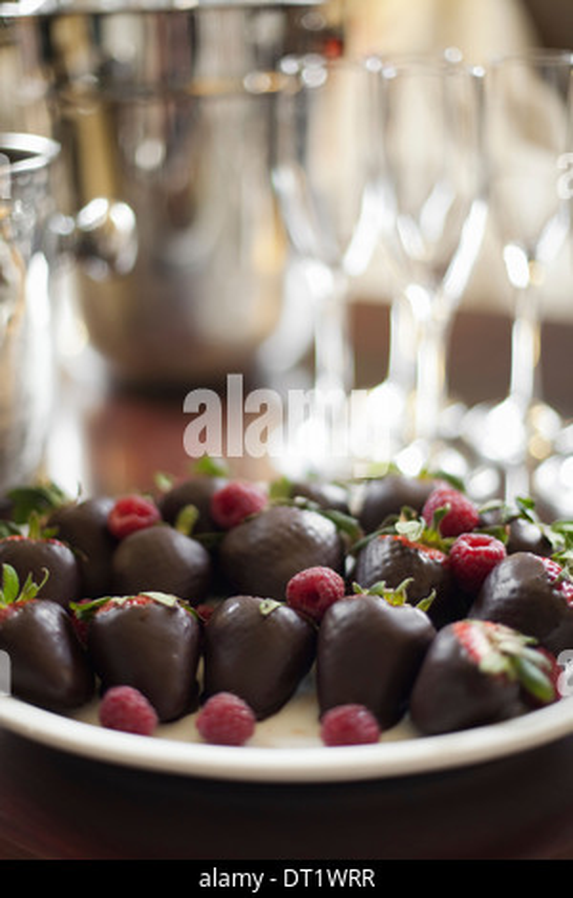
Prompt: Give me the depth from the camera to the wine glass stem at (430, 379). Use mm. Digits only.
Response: 982

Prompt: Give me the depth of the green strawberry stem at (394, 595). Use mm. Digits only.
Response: 637

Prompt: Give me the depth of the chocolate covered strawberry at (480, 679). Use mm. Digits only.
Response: 600

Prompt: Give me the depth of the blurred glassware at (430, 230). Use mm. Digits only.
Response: 934

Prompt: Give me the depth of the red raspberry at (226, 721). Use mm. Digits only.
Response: 609

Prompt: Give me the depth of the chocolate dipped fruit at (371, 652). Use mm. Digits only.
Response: 617

